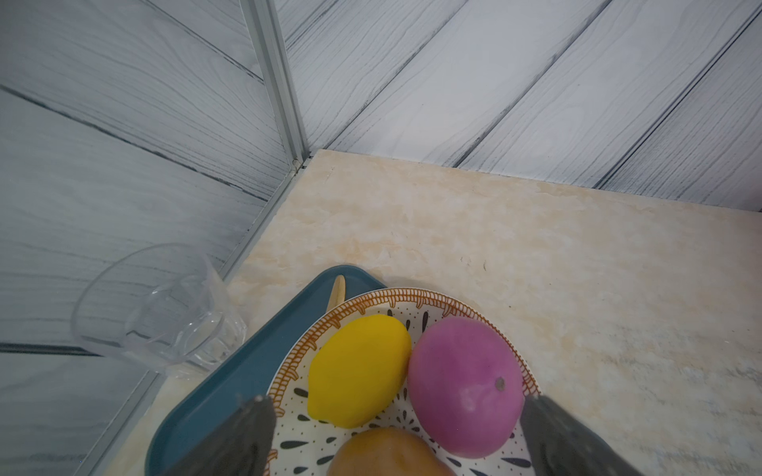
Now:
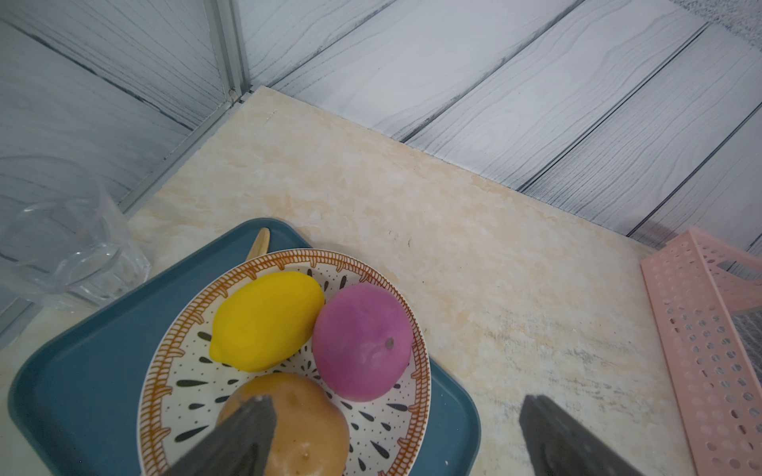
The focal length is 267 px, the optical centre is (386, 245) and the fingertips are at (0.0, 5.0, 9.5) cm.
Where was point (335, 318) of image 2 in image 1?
[431, 360]
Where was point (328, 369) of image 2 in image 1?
[432, 420]
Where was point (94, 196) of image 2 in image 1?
[201, 270]
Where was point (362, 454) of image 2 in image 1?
out of view
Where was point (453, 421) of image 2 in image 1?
out of view
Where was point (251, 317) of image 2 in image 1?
[344, 368]
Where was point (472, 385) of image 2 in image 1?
[603, 428]
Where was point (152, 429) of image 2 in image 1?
out of view
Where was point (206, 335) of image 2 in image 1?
[302, 391]
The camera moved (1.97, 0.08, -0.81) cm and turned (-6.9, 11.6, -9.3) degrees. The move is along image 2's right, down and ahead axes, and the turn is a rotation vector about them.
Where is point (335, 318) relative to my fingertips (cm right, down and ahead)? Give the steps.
Match in image 1: (431, 360)
Lens distortion: small
With the camera's turn undone = (431, 360) rotated by (6.9, -11.6, 9.3) degrees = (360, 324)
Parallax in x = 360 - 335 = 25 px
Pixels from centre = 360 - 386 = -26 px
Depth = (focal length · move right - pixels from centre · move ahead) / parallax = (267 · 1.97 - (-26) · (-0.81)) / 25 = (525.99 - 21.06) / 25 = 504.93 / 25 = 20.2 cm
Right of the camera ≈ -3.8 cm
Down from the camera ≈ 5.2 cm
Offset = (right, down, depth) - fingertips = (-3.8, 5.2, 20.2) - (0.0, 5.0, 9.5) = (-3.8, 0.2, 10.7) cm
Between the fingers? no
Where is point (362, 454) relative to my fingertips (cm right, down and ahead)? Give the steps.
Match in image 1: out of view, so can't triangulate
Depth by eye ≈ 20.7 cm
Right of the camera ≈ -1.9 cm
Down from the camera ≈ 15.2 cm
Offset = (right, down, depth) - fingertips = (-1.9, 15.2, 20.7) - (0.0, 5.0, 9.5) = (-1.9, 10.2, 11.2) cm
Between the fingers? no
